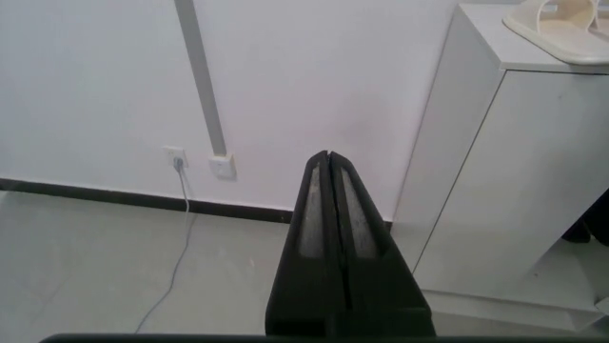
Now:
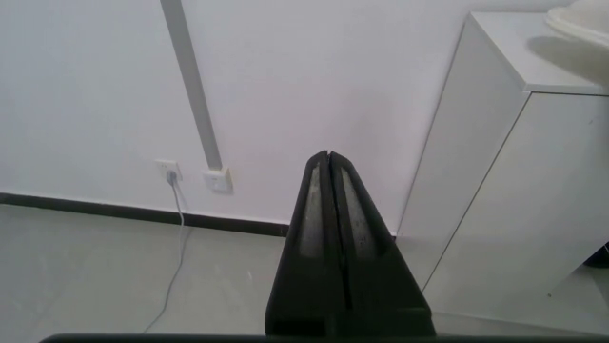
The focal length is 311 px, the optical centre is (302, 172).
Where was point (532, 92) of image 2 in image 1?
[507, 70]
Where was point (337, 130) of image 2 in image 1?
[336, 117]
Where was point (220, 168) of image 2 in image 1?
[224, 154]
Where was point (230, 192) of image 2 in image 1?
[234, 178]
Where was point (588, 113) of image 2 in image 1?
[558, 90]
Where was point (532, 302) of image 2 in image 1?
[519, 278]
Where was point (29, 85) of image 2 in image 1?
[46, 74]
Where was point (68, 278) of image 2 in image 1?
[78, 261]
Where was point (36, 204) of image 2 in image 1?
[47, 192]
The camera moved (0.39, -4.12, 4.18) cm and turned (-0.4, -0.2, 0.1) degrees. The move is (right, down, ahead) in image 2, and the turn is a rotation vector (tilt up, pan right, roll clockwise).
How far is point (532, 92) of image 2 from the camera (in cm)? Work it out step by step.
In image 1: (507, 70)
Lens distortion: small
With the camera's turn undone = (507, 70) rotated by (0.4, 0.2, -0.1) degrees = (509, 67)
Parallax in y = 67 - 92 = -25 px
Pixels from centre = 67 - 172 = -105 px
Depth = (focal length · move down - pixels from centre · move ahead) / parallax = (311 · (-4.12) - (-105) · 4.18) / (-25) = (-1281.32 - (-438.9)) / (-25) = -842.42 / (-25) = 33.7 cm
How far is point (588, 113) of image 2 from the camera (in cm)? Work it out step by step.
In image 1: (558, 90)
Lens distortion: small
With the camera's turn undone = (558, 90) rotated by (0.4, 0.2, -0.1) degrees = (560, 87)
Parallax in x = 560 - 588 = -28 px
Pixels from centre = 560 - 302 = 258 px
Depth = (focal length · move right - pixels from centre · move ahead) / parallax = (311 · 0.39 - 258 · 4.18) / (-28) = (121.29 - 1078.44) / (-28) = -957.15 / (-28) = 34.2 cm
